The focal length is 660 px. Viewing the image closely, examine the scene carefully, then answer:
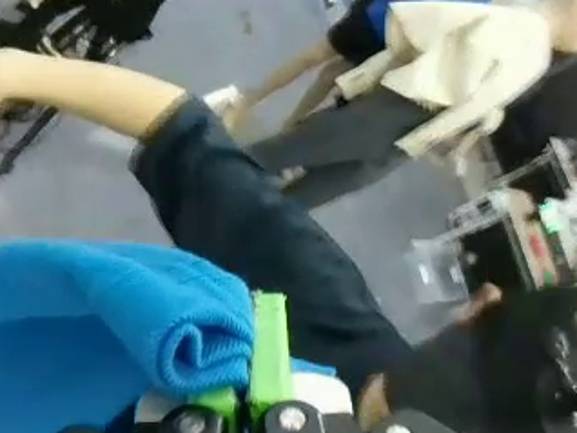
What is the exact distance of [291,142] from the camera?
2494mm

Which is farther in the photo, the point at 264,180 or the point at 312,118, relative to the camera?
the point at 312,118

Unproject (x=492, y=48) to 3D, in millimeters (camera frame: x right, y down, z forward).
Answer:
(668, -543, 2032)

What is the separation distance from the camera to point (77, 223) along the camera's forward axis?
2136 mm

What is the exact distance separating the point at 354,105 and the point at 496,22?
59.7cm

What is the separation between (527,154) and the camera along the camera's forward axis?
6552mm

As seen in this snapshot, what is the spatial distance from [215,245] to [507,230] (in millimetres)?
3758

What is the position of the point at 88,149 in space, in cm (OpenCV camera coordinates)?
(-72.2, -23.6, 229.4)

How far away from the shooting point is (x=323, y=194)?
2.604 meters

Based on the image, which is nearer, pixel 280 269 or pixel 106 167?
pixel 280 269

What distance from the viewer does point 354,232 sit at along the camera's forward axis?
364.1 centimetres

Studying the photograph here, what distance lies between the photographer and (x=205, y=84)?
3049 mm

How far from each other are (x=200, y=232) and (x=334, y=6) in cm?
424.4

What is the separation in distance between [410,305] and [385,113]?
1.856 m

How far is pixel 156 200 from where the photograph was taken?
30.07 inches

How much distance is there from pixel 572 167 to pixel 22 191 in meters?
5.601

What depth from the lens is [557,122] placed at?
636.6 cm

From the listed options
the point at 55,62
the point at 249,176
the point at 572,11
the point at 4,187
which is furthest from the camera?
the point at 572,11

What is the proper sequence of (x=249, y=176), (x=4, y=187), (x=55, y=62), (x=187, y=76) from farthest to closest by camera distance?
(x=187, y=76)
(x=4, y=187)
(x=249, y=176)
(x=55, y=62)

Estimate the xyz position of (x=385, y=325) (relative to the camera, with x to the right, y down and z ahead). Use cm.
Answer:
(10.5, 11.8, 70.2)

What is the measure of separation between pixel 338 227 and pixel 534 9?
66.10 inches

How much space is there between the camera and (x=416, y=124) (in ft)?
7.308
